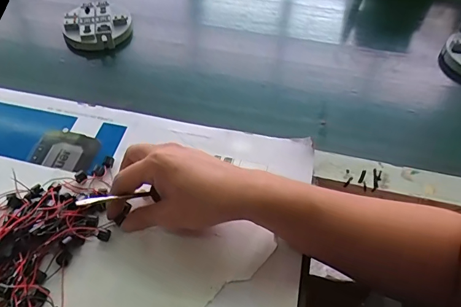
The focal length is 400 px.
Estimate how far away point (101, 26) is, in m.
0.58
